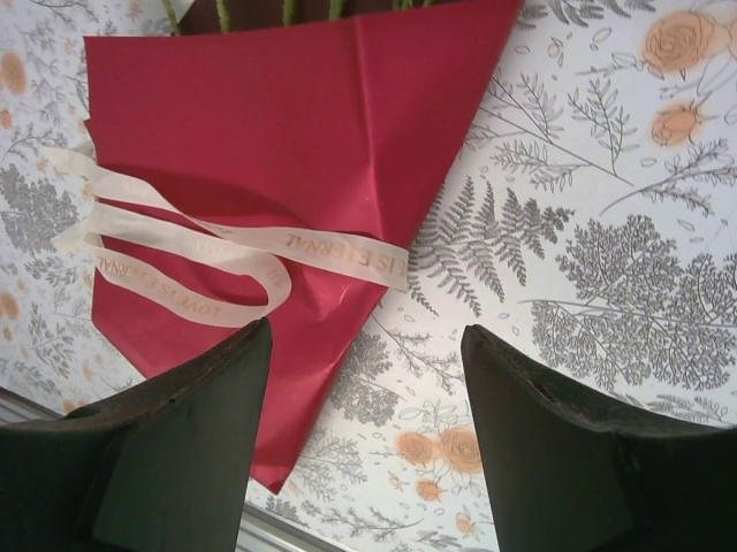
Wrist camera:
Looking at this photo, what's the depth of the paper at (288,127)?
Depth: 28.4 cm.
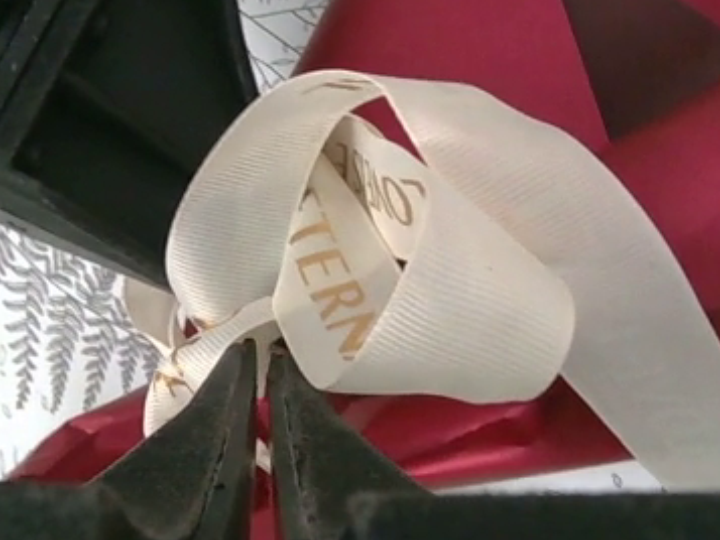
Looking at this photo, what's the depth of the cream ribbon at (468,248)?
Depth: 11.6 cm.
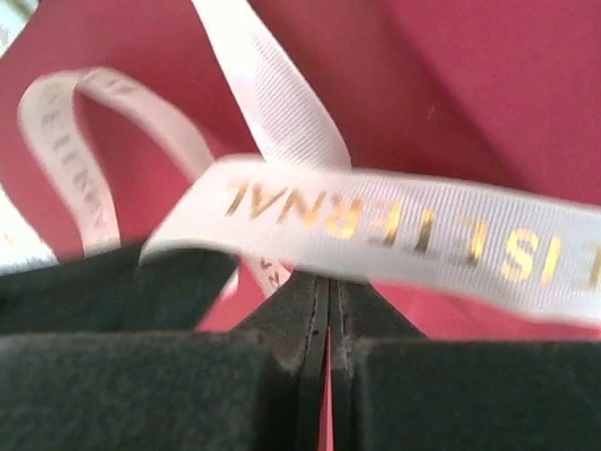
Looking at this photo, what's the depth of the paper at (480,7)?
Depth: 11.0 cm.
